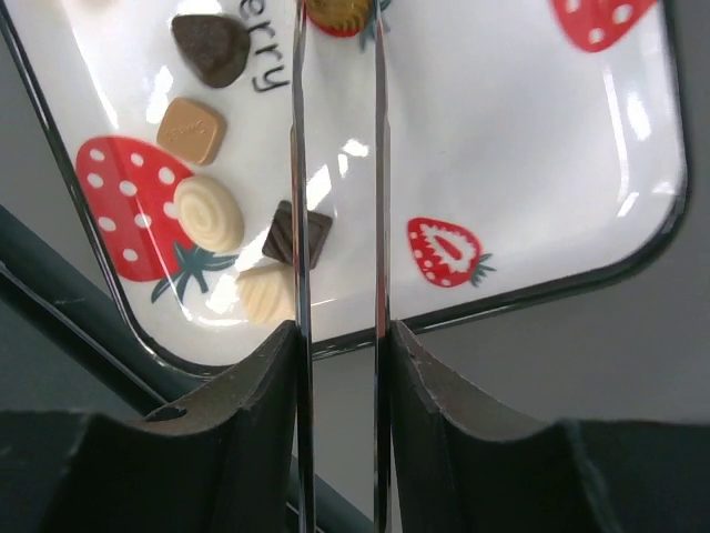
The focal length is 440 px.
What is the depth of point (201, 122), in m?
0.192
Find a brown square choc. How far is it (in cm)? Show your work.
Pixel: (191, 132)
Edge pixels: (163, 118), (220, 144)
Apparent size = √((220 − 163)² + (144 − 118)²) = 63 px
Real size ≈ 2.7 cm
Distance from the camera = focal length × real size ÷ apparent size = 440 × 2.7 ÷ 63 = 18.9 cm
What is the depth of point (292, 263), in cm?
20.7
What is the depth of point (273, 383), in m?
0.092
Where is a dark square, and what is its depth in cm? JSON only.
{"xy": [277, 249], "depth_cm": 20.4}
